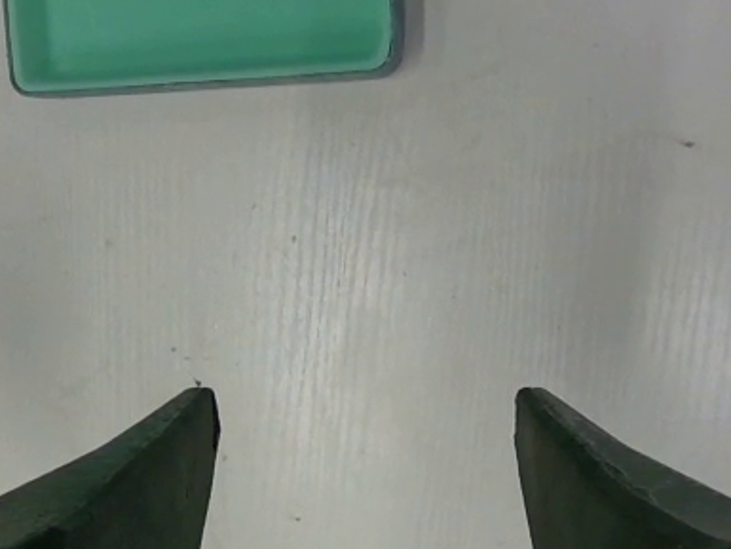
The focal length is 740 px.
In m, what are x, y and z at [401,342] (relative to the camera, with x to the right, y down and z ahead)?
(0.014, 0.026, 0.283)

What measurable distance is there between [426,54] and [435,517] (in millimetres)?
175

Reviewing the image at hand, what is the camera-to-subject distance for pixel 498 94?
262mm

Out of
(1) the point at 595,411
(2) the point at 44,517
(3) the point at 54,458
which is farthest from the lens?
(3) the point at 54,458

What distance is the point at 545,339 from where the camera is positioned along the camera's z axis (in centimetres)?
26.6

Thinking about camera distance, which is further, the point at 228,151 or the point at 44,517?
the point at 228,151

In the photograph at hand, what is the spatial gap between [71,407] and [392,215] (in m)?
0.174

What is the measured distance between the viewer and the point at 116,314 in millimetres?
320

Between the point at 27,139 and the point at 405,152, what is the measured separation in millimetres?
169

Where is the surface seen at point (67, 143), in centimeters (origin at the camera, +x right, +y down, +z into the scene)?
(-12.6, -5.5, 31.8)

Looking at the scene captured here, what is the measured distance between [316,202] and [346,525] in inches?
5.17

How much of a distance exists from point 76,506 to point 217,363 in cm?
22.5

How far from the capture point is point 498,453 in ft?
0.907

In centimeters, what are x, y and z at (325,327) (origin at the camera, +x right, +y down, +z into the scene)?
(-1.6, 2.1, 29.2)

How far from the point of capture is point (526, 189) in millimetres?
263

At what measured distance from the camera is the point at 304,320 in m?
0.294

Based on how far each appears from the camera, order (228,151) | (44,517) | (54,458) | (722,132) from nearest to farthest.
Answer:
(44,517)
(722,132)
(228,151)
(54,458)

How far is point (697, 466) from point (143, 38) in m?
0.264

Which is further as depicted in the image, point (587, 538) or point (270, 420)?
point (270, 420)

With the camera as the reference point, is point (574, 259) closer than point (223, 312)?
Yes

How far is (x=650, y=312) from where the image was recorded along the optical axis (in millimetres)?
254

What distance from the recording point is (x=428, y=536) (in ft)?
0.948

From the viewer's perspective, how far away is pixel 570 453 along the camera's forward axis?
109 millimetres
